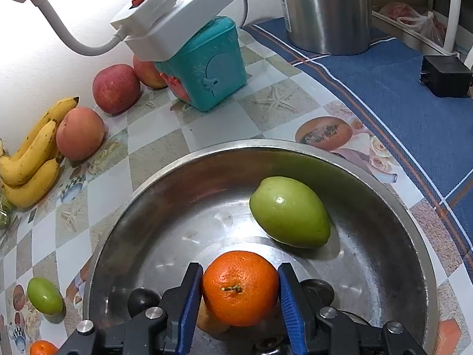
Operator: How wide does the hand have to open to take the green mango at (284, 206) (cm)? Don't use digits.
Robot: four centimetres
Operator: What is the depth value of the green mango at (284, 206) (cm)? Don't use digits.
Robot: thirteen centimetres
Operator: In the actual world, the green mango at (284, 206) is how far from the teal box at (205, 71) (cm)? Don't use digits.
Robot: fifteen centimetres
